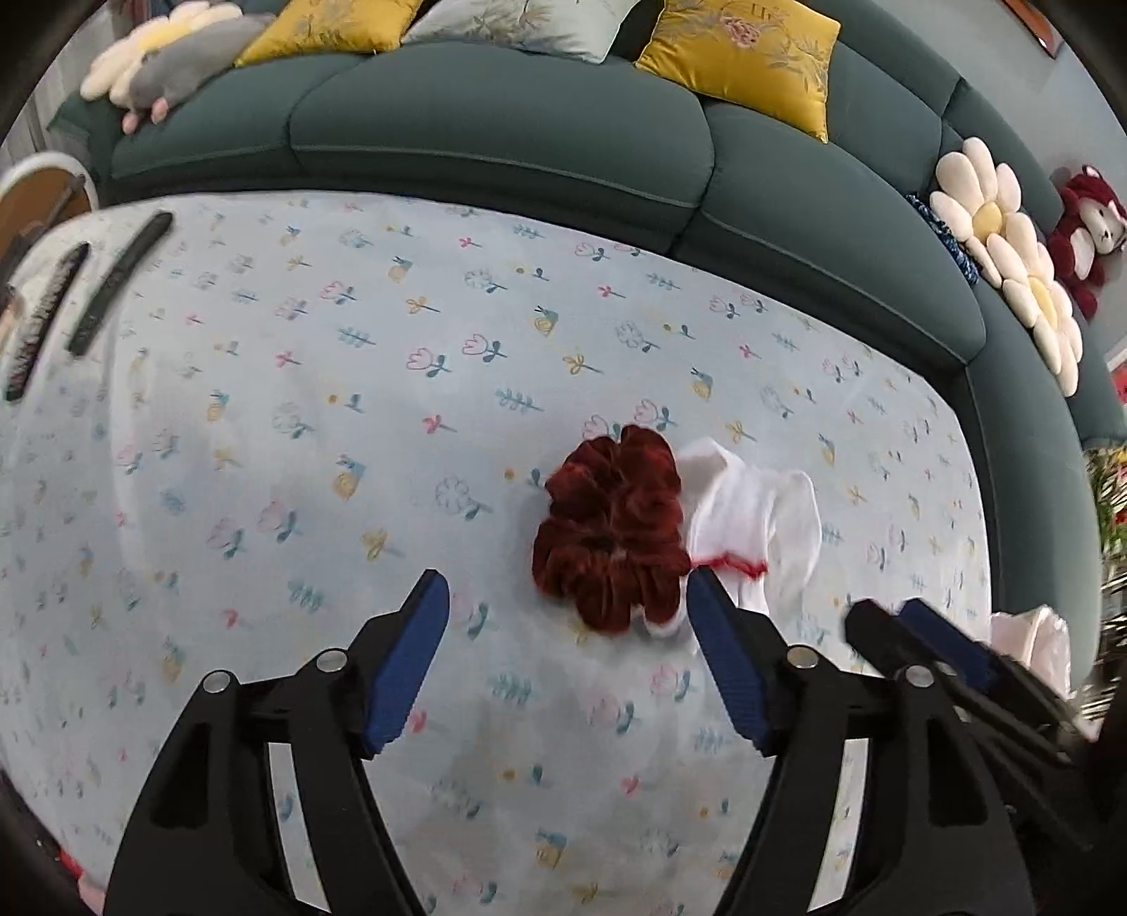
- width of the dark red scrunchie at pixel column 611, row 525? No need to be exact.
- 0.06 meters
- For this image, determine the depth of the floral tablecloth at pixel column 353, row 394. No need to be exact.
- 0.20 meters
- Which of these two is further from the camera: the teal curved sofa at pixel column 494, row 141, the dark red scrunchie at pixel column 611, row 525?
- the teal curved sofa
